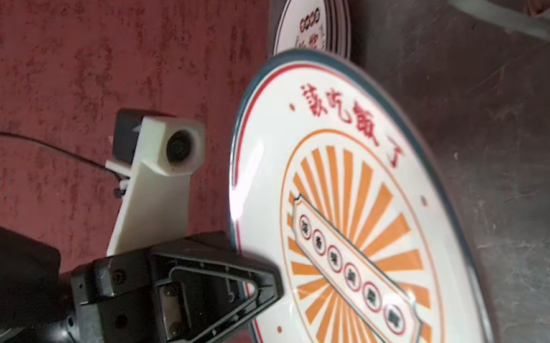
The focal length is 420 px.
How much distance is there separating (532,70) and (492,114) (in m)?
0.045

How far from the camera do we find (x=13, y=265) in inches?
11.62

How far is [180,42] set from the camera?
0.853 meters

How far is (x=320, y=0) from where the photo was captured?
526 mm

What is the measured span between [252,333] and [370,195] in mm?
143

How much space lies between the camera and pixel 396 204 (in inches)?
5.37

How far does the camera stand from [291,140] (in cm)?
19.3

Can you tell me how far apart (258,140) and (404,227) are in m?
0.098

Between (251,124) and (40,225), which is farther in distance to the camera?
(40,225)

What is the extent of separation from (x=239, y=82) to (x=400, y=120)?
78.7 cm

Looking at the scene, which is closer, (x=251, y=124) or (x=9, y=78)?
(x=251, y=124)

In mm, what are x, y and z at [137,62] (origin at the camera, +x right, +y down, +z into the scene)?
(-234, -184, 831)

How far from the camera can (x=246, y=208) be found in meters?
0.239

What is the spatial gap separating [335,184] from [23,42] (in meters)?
0.765

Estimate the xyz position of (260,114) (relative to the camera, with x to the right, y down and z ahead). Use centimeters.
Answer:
(-0.5, -2.5, 20.4)

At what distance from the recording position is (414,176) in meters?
0.120

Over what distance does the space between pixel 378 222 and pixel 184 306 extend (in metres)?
0.154

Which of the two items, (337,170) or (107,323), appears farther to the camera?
(107,323)

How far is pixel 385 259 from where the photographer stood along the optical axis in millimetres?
149

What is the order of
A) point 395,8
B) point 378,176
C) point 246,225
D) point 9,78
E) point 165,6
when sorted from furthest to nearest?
point 165,6
point 9,78
point 395,8
point 246,225
point 378,176

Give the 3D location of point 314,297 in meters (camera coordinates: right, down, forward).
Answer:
(0.020, 0.056, 0.203)

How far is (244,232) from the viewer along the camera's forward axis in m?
0.246

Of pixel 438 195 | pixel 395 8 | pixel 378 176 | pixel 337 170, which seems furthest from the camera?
pixel 395 8
